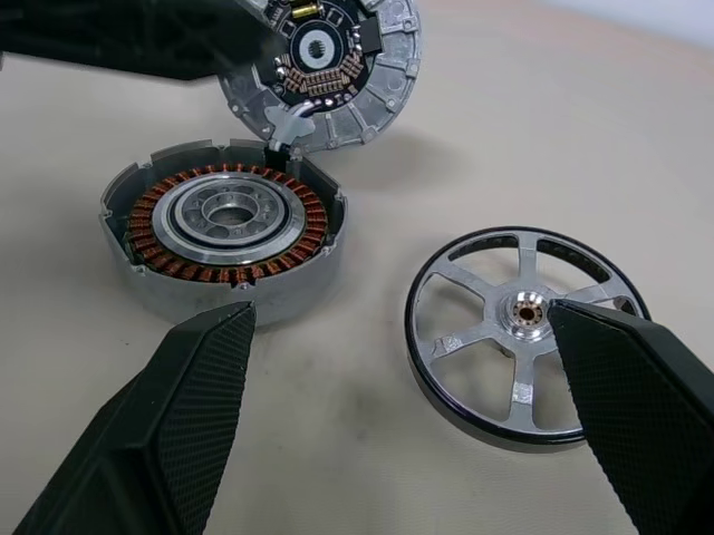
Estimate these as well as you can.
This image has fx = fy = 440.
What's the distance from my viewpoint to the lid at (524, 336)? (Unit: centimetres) Maybe 15.6 centimeters.
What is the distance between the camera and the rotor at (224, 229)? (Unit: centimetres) The camera is 16.7 centimeters from the rotor at (224, 229).
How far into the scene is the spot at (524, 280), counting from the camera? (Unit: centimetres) Depth: 16.9 centimeters.
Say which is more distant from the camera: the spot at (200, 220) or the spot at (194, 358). The more distant is the spot at (200, 220).
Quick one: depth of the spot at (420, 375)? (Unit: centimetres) About 14.9 centimeters from the camera.
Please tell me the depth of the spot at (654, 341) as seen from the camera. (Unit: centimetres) Its depth is about 7.0 centimeters.
